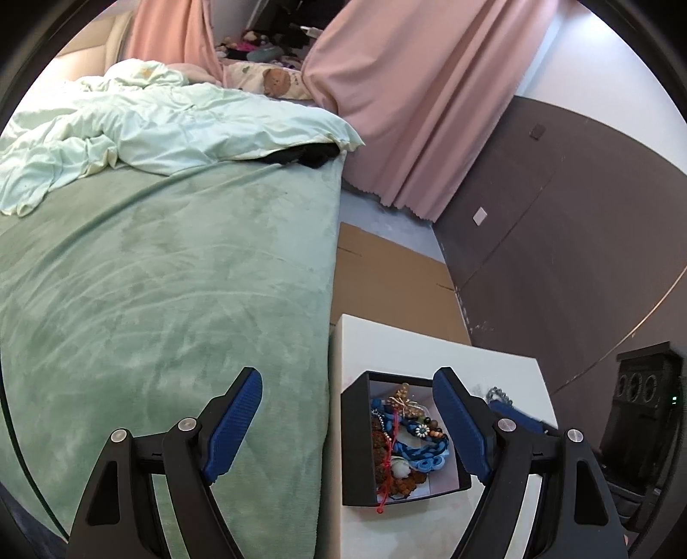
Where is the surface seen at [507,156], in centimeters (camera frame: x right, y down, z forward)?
(88.9, -78.5, 109.9)

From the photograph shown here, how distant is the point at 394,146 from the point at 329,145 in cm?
90.2

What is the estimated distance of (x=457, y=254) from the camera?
55.62 inches

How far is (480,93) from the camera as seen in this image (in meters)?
1.011

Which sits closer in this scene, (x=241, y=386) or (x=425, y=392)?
(x=241, y=386)

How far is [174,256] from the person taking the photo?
0.278 meters

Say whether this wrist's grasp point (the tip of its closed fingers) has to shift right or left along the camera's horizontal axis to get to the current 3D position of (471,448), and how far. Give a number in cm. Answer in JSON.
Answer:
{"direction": "right", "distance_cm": 4.2}

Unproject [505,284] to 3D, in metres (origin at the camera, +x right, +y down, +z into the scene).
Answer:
(0.694, -0.064, 1.002)

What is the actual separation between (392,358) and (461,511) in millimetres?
211

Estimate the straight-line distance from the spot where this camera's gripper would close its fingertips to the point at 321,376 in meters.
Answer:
0.150

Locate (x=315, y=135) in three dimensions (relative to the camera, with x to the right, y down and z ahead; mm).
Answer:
(-78, -422, 586)

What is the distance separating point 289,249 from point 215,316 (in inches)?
6.32

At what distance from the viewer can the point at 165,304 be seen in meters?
0.235

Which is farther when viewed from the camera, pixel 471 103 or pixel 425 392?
pixel 471 103

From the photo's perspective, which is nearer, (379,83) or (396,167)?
(379,83)

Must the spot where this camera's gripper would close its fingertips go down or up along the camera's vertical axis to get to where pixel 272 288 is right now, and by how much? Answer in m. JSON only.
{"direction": "up", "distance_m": 0.047}

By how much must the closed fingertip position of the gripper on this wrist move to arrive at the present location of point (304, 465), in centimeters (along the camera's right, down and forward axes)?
(-3.6, 11.0, 6.6)

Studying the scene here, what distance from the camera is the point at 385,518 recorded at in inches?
7.13

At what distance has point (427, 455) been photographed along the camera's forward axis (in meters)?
0.201

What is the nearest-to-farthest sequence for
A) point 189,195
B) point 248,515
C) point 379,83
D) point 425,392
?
1. point 248,515
2. point 425,392
3. point 189,195
4. point 379,83

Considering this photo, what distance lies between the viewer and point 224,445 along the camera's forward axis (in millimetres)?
71

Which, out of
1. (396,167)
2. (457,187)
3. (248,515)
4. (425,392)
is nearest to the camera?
(248,515)

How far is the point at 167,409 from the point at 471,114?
1.743 metres

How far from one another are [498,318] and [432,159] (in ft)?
3.259

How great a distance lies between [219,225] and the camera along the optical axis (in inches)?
13.71

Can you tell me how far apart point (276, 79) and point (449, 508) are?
1844 millimetres

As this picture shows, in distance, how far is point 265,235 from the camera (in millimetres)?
375
